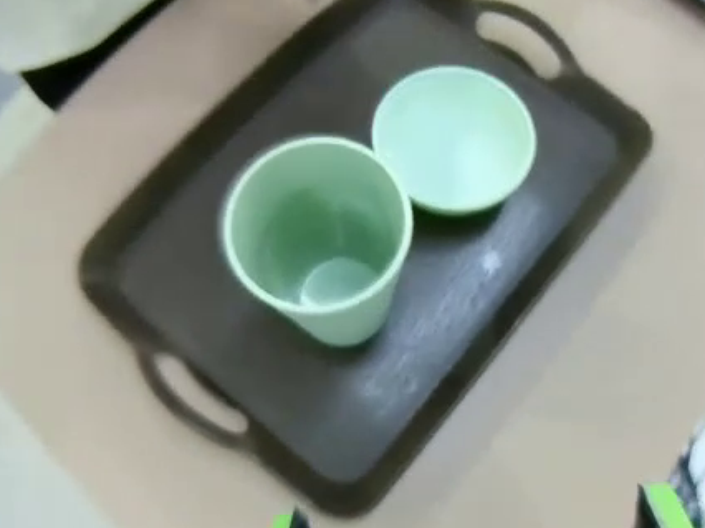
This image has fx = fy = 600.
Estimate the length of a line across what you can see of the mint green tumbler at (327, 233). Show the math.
True size: about 9.1 cm
Opposite edges: (243, 174), (397, 283)
Size in pixels = sqrt((397 - 243)^2 + (283 - 174)^2) = 189 px
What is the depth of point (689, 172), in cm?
47.8
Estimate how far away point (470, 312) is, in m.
0.43
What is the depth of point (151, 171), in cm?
41.4
